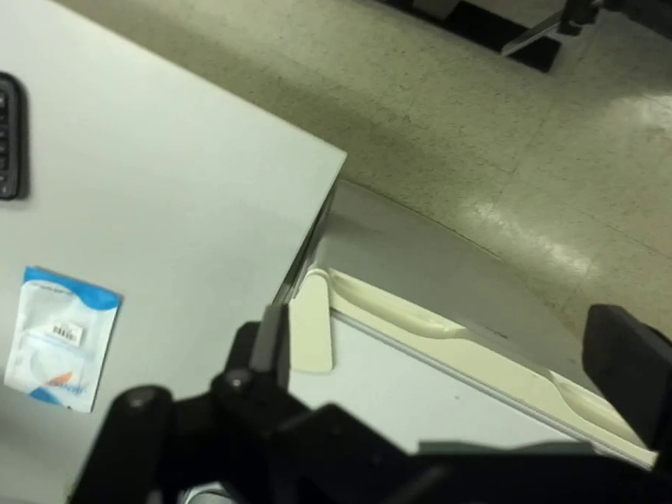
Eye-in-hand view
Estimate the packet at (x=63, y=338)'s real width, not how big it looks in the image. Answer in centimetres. 14 cm.
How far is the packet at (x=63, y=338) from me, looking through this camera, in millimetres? 820 mm.
